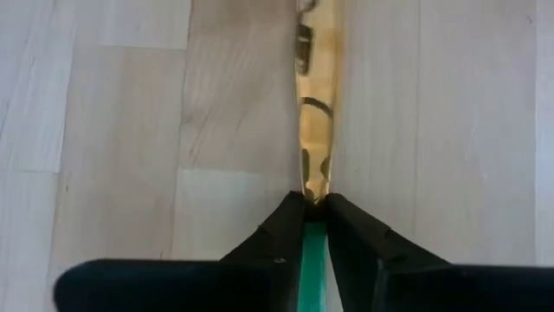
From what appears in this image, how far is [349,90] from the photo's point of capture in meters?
0.108

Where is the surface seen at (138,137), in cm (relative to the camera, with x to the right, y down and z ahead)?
(-5.5, -0.8, 10.9)

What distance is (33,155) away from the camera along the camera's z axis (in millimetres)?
109

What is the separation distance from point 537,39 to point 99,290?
15.9cm

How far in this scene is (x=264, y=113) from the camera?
0.109 metres

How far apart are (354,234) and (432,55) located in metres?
0.082

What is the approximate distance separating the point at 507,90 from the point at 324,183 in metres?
0.082

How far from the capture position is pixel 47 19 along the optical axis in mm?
111

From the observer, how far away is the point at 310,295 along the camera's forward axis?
0.333 feet

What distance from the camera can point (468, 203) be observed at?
10.8 centimetres

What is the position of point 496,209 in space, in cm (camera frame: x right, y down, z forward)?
(8.5, 2.0, 10.8)

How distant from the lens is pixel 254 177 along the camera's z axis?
10.9 centimetres

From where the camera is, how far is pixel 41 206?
10.9cm

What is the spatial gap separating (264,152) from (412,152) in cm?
5.8

